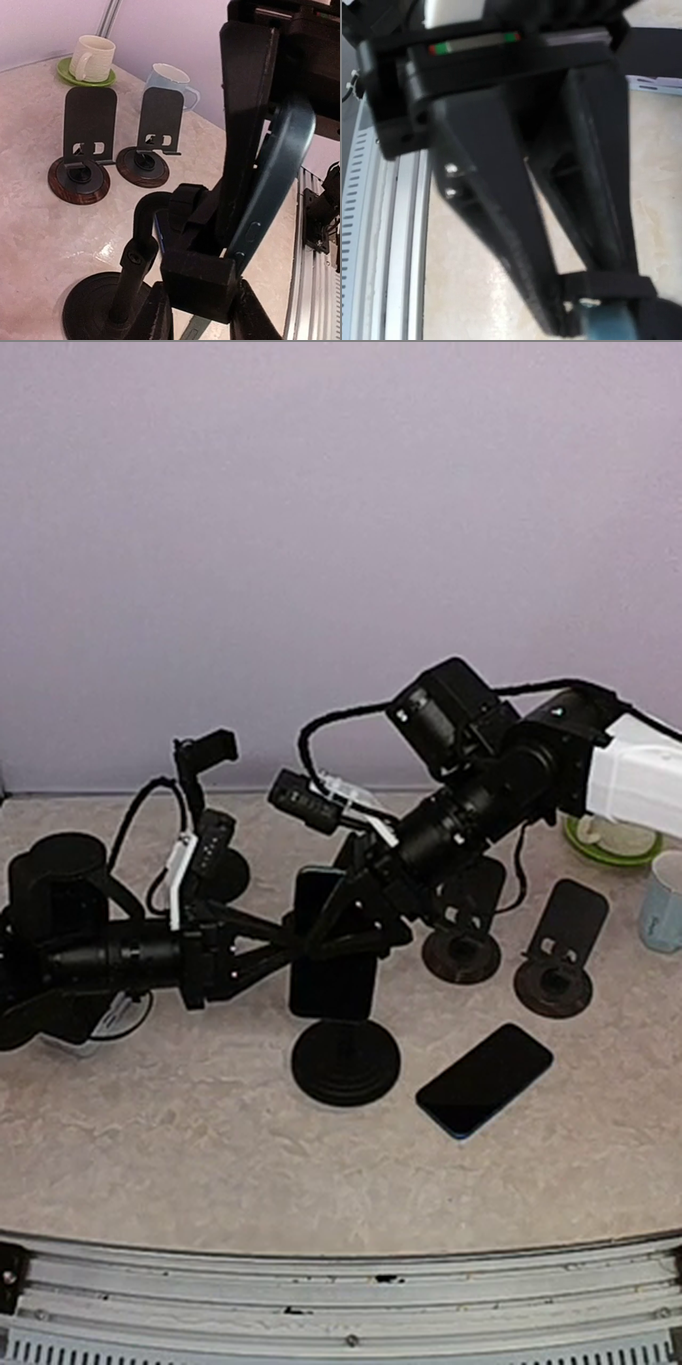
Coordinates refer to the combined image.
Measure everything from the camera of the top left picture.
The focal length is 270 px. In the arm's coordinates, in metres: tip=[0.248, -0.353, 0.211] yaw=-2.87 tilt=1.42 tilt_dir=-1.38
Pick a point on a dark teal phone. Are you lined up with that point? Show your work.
Dark teal phone: at (275, 167)
Where the gripper would land if lowered vertically: (200, 291)
Gap right in the image ≈ -0.002 m
Gap up in the image ≈ 0.013 m
Image right, in the arm's axes = (cos(yaw), sin(yaw)) = (cos(-2.87), sin(-2.87)) = (-0.963, -0.268)
Image up, in the arm's axes = (-sin(yaw), cos(yaw)) = (0.268, -0.963)
Move = gap right × image right + gap up × image up = -0.002 × (-0.963, -0.268) + 0.013 × (0.268, -0.963) = (0.005, -0.012) m
New position = tip + move = (0.248, -0.353) + (0.005, -0.012) = (0.253, -0.365) m
Distance to move = √(0.005² + (-0.012)²) = 0.013 m
Lined up (within 0.02 m)? 0.013 < 0.02, so yes
